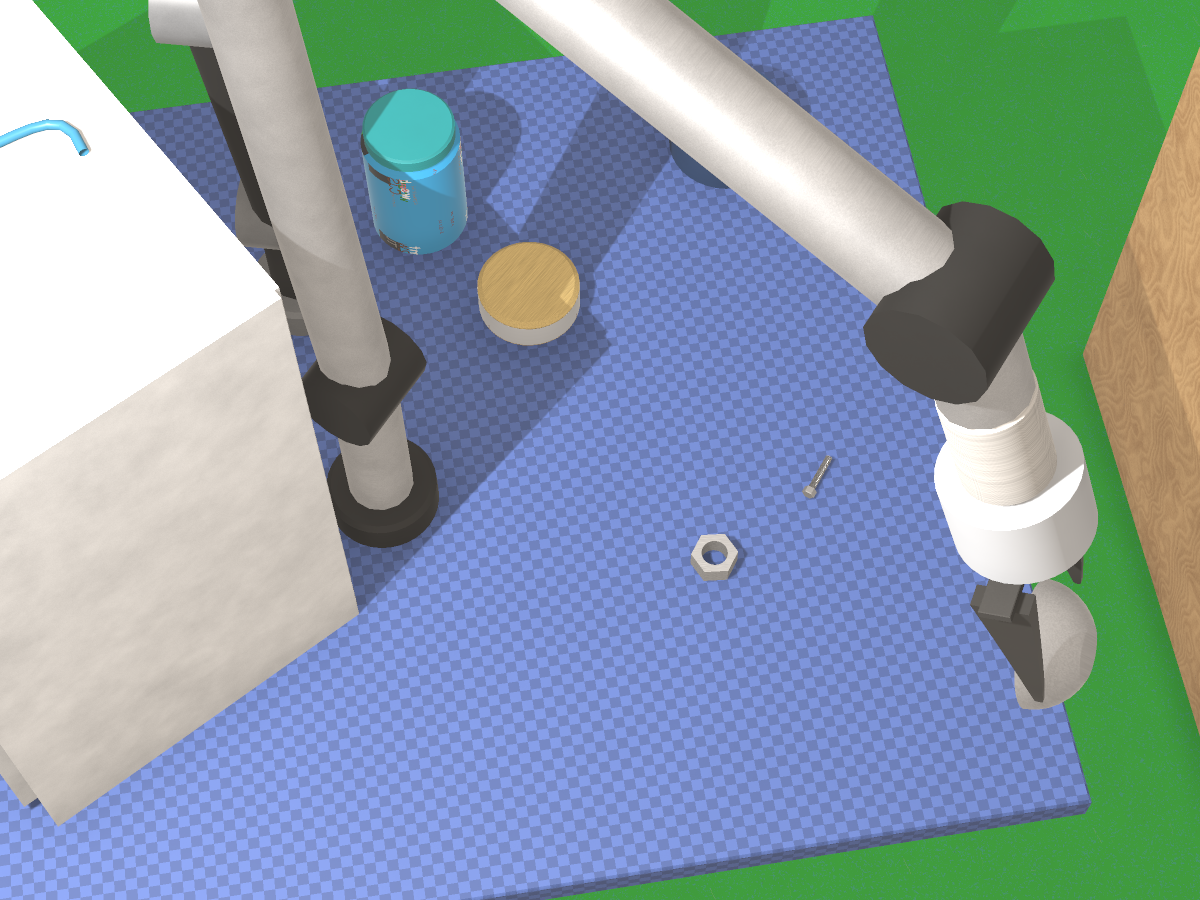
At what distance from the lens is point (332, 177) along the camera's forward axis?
1.364m

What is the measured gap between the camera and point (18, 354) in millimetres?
1284

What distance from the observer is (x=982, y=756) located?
1659 mm

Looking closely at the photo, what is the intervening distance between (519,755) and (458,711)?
5.9 centimetres

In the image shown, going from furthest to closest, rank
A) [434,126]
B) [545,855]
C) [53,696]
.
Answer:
[434,126] → [545,855] → [53,696]

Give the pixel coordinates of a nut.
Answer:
(717, 545)

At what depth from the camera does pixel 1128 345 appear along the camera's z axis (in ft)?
8.139

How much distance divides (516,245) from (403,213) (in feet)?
0.322

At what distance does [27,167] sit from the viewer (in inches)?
52.99

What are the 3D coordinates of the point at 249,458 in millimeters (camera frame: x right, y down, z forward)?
(-226, 5, 1418)

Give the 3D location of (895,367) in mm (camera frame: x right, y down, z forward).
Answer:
(144, -40, 1068)

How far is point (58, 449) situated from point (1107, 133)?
6.124ft

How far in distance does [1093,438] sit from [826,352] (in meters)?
0.877

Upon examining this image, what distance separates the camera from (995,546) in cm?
116.1

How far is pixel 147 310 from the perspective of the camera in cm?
129.8

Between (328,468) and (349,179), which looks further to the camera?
(349,179)

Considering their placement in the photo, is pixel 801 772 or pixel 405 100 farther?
pixel 405 100

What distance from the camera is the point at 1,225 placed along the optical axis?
132.6cm

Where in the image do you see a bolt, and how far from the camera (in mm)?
[816,479], 1761 mm
